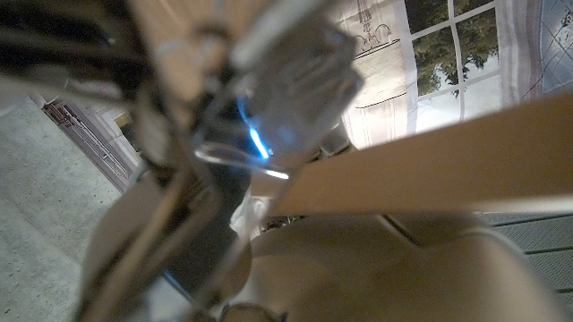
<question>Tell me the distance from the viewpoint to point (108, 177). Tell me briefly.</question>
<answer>Approximately 79.6 cm.</answer>
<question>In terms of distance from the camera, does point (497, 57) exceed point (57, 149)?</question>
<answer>no</answer>
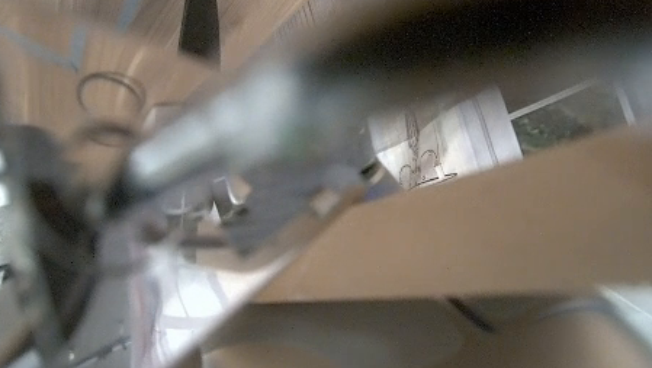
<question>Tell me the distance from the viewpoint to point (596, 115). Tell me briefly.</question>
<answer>Approximately 32.0 cm.</answer>
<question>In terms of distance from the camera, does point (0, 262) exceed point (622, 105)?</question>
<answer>yes</answer>
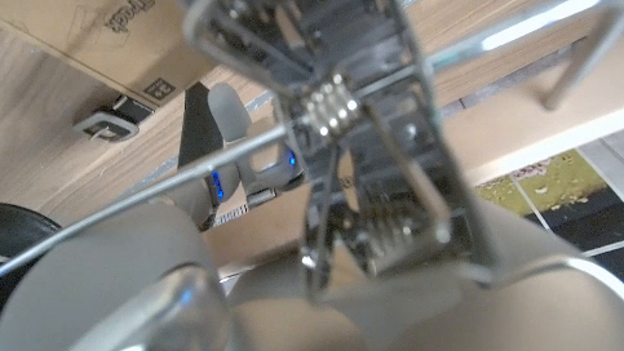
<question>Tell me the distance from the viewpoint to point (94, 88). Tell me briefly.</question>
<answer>Approximately 28.5 cm.</answer>
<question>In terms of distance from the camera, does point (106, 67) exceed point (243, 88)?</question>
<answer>no</answer>
